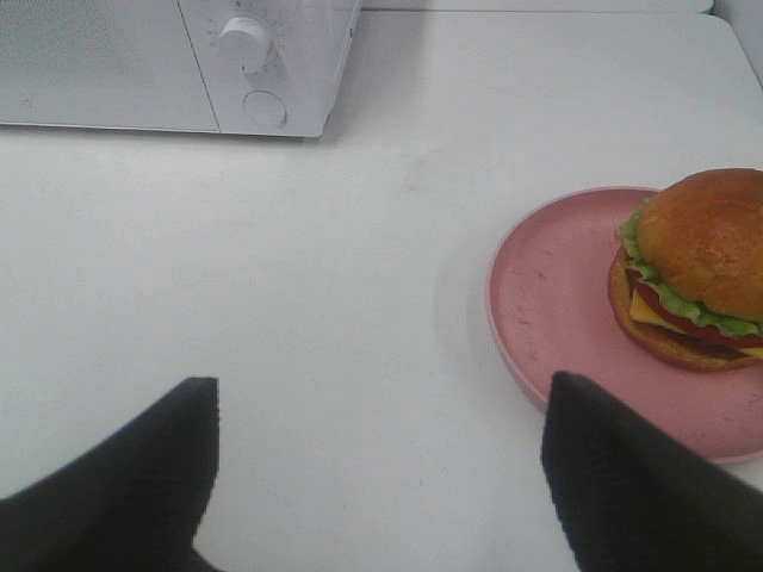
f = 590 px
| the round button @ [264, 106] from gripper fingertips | 407 mm. |
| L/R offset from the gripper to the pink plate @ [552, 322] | Right 121 mm. |
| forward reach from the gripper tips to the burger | 206 mm. |
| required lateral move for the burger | Right. |
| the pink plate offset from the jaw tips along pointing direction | 259 mm. |
